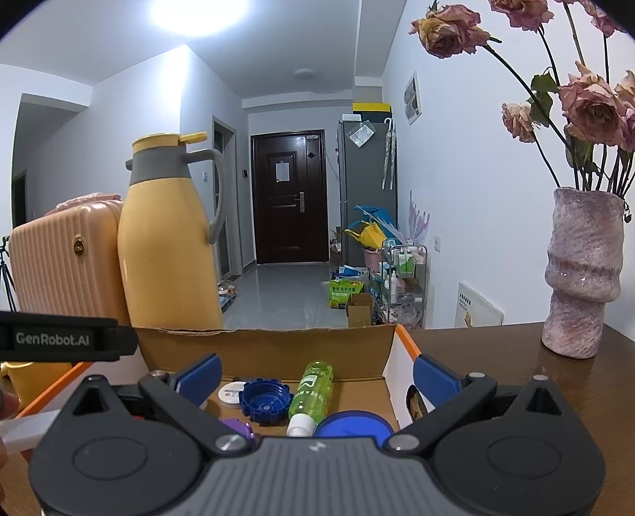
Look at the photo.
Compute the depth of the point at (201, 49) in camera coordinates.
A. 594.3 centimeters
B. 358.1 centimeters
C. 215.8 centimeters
C.
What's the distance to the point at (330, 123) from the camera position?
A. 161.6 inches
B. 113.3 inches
A.
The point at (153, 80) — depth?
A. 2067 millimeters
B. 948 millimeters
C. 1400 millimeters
A.
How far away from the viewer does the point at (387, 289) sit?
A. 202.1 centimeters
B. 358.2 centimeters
A.
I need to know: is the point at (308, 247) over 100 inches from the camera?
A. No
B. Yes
B.
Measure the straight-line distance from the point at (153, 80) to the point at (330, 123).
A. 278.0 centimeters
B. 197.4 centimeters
A.
